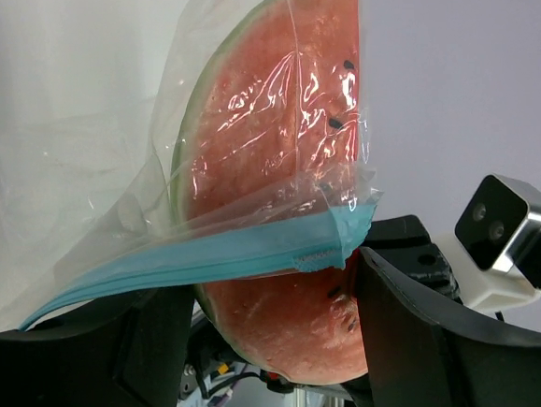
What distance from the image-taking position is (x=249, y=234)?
0.333ft

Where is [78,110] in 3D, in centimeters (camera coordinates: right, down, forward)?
(-14.3, -6.9, 27.2)

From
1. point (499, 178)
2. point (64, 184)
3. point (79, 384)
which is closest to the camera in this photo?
point (79, 384)

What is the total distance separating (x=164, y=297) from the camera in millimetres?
104

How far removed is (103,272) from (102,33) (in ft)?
0.87

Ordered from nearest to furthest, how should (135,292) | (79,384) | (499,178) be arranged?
(79,384), (135,292), (499,178)

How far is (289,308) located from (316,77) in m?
0.07

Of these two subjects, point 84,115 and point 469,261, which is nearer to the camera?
point 469,261

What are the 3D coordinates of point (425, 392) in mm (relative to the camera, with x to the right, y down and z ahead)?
(32, 39, 74)

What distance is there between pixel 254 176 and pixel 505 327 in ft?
0.23

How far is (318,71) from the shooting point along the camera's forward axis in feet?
0.36

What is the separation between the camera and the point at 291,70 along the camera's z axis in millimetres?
106

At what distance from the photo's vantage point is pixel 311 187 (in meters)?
0.11

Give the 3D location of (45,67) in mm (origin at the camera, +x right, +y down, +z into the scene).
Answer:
(-152, -92, 246)

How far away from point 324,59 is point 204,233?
63 mm

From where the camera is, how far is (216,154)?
4.08 inches

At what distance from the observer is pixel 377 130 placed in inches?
26.28

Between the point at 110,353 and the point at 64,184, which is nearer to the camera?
the point at 110,353

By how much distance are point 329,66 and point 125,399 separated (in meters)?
0.10

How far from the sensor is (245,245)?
0.10 metres

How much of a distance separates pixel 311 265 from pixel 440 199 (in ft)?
2.01

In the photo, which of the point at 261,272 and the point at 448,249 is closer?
the point at 261,272

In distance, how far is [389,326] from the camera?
0.321 ft
